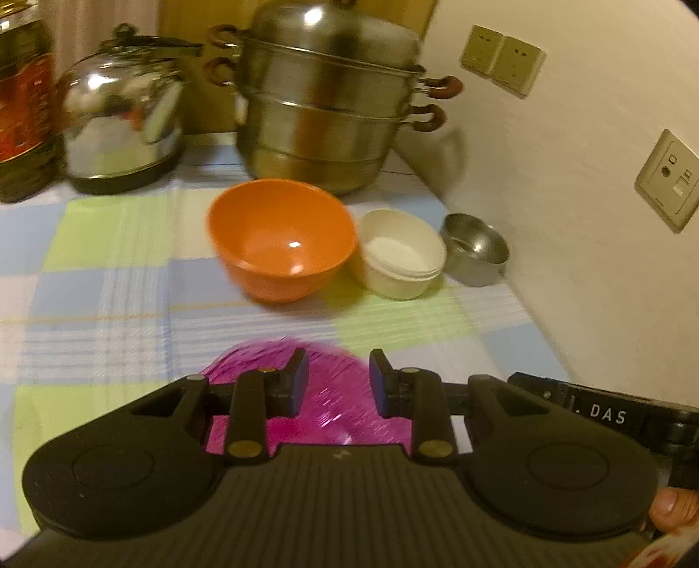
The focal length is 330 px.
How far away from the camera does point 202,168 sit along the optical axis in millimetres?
486

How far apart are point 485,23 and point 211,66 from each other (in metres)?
0.481

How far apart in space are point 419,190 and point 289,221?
1.059 feet

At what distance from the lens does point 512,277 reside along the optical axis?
469 millimetres

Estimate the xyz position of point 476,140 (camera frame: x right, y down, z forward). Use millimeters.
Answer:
(240, -239, 504)

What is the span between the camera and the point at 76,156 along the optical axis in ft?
1.100

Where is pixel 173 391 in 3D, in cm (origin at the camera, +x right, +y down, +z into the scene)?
(-4.8, 3.3, 8.1)

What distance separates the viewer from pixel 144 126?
350 mm

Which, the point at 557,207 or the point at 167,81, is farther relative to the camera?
the point at 557,207

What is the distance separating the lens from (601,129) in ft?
0.949

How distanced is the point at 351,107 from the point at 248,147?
0.543ft

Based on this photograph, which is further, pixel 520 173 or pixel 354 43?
pixel 520 173

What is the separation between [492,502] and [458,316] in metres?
0.372

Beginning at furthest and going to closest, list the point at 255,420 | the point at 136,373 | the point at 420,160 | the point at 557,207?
the point at 420,160 > the point at 557,207 > the point at 136,373 > the point at 255,420

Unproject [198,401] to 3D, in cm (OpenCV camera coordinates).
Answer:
(-3.9, 3.4, 7.8)

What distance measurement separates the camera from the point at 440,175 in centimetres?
60.2

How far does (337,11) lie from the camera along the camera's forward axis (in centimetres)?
30.8

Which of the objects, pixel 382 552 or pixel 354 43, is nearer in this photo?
pixel 382 552

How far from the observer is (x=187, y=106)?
0.510 m

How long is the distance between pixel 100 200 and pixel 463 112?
0.630 meters

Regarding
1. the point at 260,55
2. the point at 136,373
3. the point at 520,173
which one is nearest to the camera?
the point at 136,373

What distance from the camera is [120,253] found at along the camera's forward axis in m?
0.333

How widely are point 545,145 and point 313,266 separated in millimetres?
376
